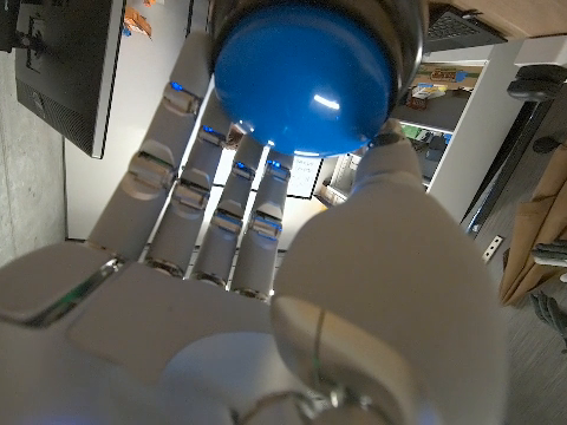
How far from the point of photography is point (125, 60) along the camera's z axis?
5.608ft

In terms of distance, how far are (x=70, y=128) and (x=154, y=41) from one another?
147.6 centimetres

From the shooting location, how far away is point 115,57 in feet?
1.775

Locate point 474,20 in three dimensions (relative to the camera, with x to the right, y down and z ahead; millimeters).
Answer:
(431, -406, 664)

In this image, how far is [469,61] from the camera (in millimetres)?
1542

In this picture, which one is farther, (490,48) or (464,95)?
(464,95)

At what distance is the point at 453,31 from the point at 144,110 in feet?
6.130

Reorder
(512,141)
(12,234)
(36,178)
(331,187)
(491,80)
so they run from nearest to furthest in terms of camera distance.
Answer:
(12,234) < (36,178) < (491,80) < (512,141) < (331,187)

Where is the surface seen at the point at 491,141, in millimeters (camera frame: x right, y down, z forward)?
(1255, -401, 1763)

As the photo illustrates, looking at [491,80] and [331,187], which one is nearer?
[491,80]

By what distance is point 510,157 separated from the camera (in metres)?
1.782

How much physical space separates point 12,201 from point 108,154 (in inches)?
32.27

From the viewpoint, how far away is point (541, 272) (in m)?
1.569

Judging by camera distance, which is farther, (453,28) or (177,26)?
(177,26)

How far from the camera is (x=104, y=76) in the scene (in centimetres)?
53.8

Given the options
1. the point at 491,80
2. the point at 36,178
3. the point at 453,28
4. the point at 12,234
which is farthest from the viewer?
the point at 491,80

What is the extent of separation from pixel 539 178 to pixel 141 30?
2.443 meters

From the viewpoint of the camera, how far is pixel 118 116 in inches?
71.36

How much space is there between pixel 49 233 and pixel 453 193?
8.853ft

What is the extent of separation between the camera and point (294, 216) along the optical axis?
2654 mm

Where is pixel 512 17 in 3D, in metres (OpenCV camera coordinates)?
(0.412, -0.330, 0.538)

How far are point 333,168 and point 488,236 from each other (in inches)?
47.64

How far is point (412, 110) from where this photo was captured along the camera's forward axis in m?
2.205
